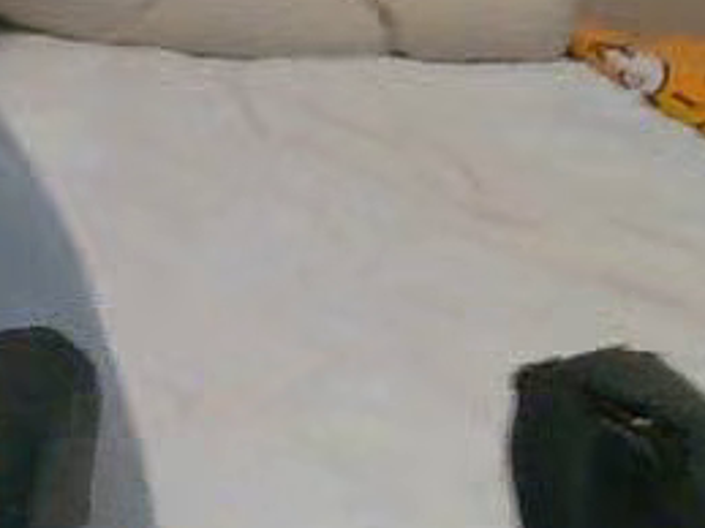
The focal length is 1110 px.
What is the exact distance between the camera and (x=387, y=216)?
0.786m

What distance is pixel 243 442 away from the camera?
505mm

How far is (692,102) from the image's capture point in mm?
1157

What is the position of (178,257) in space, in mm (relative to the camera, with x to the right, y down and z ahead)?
(-107, -3, 676)

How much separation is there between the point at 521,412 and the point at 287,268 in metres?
0.585

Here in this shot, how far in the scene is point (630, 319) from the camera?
70.3cm

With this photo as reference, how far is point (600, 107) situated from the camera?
1.114 meters

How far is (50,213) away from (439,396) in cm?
31.7

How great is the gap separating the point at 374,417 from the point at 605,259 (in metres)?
0.298

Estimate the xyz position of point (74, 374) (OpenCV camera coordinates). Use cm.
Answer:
(-2.5, 1.0, 9.6)

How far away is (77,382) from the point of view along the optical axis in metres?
0.095

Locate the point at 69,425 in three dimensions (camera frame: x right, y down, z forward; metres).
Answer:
(-0.023, 0.013, 0.088)

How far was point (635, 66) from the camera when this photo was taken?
124.7 cm

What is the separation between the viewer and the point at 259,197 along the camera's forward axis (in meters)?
0.778

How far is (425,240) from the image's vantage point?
762 millimetres

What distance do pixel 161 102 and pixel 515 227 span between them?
31.2 cm

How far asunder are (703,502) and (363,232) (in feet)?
2.229

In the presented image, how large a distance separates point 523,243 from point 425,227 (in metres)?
0.068
